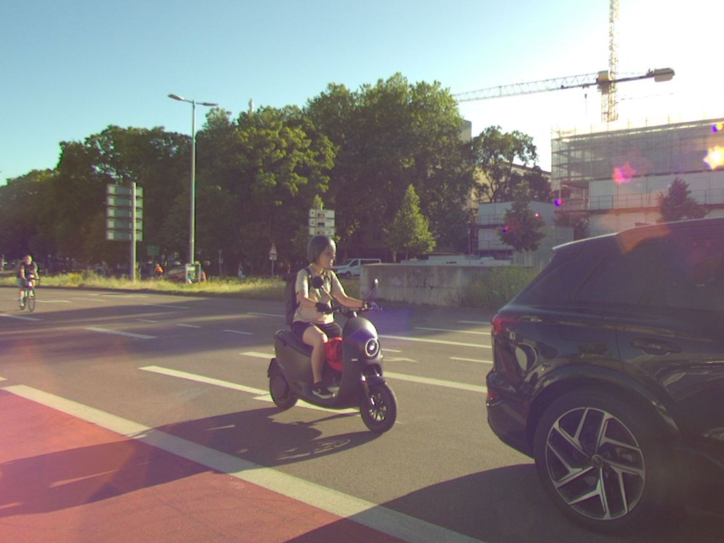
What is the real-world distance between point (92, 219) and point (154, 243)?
37.8ft

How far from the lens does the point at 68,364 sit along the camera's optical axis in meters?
9.80

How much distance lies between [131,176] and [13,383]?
7529 cm

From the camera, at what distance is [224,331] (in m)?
13.7

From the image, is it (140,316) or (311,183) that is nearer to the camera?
(140,316)

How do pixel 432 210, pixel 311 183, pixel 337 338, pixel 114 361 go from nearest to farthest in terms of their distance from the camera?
pixel 337 338, pixel 114 361, pixel 311 183, pixel 432 210

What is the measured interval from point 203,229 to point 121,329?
159ft

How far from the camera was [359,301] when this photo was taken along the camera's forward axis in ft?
19.5

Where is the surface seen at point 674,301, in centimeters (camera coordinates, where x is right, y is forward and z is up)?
(157, 302, -15)

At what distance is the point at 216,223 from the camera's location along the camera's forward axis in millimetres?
66003

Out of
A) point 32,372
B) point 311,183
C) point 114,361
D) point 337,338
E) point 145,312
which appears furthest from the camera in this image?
point 311,183

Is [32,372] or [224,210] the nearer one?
[32,372]

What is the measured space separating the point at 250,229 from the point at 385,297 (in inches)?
1821

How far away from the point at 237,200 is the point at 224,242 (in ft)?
19.0

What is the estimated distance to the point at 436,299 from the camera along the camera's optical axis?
16.9 meters

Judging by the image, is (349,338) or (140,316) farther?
(140,316)

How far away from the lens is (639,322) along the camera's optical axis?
9.91 ft

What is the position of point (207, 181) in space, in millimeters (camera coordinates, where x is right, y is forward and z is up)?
(-15213, 65290, 8852)

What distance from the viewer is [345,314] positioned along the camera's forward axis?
566 centimetres

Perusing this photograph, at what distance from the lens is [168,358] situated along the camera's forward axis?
10180mm

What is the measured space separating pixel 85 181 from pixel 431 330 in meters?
80.6

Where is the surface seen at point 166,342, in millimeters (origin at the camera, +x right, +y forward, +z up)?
(-3503, 12034, -1233)

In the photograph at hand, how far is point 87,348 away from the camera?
11454mm
